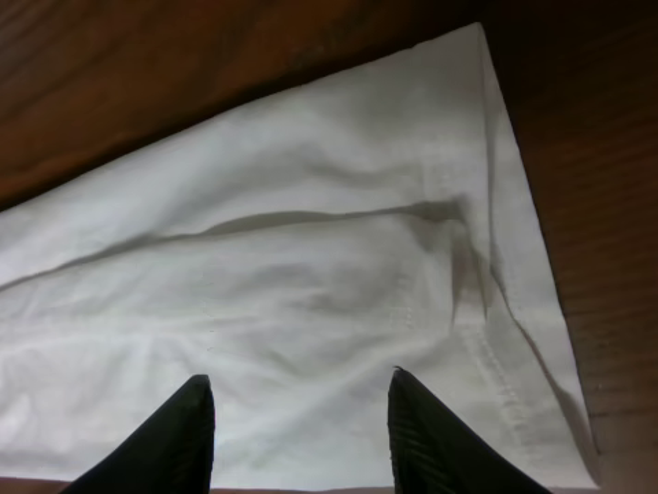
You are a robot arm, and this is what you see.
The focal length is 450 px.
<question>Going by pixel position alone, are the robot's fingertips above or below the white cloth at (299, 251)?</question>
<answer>below</answer>
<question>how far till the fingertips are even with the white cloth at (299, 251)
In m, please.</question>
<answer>0.095 metres</answer>
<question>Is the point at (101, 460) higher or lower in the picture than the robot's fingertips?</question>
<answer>lower</answer>
